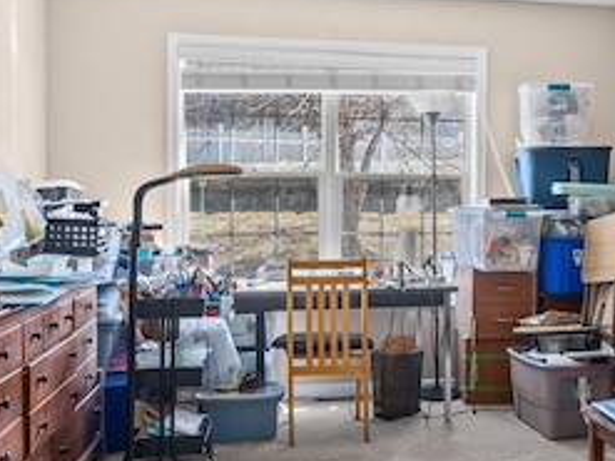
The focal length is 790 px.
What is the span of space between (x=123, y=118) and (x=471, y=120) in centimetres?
211

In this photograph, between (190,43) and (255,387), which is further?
(190,43)

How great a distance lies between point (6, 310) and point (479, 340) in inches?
100

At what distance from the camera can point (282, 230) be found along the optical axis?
5.02 m

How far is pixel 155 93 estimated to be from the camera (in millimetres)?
4741

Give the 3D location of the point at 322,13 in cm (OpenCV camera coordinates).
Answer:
(10, -132, 477)

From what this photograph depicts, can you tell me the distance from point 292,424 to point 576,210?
6.28ft

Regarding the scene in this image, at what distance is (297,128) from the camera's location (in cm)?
500

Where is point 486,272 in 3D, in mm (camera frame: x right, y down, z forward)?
(978, 226, 4225)

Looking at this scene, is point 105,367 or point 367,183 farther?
point 367,183

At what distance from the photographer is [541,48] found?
490 centimetres

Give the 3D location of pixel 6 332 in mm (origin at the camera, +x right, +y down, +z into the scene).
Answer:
(-866, 292, 2501)

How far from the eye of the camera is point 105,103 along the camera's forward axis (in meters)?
4.72

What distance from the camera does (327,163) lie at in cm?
501

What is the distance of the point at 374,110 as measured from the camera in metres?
4.98

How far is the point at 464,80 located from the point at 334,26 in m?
0.89

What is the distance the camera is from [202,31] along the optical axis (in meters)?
4.73

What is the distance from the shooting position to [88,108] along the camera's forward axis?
4.72m

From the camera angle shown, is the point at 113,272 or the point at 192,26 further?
the point at 192,26

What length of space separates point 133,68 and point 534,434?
9.79 ft

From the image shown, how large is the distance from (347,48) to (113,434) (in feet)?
8.21
